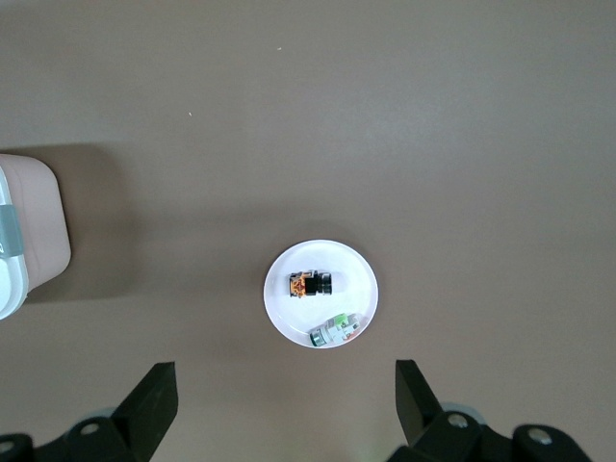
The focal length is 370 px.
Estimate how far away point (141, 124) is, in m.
0.580
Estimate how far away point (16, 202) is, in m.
0.483
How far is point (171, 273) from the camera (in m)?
0.624
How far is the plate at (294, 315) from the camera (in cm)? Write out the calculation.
Real span ≈ 18.5 cm
Edge pixels: (264, 294), (377, 294)
Span in the image = 377 - 264 = 113 px
Depth = focal length × real span / span in the image = 370 × 18.5 / 113 = 60.6 cm
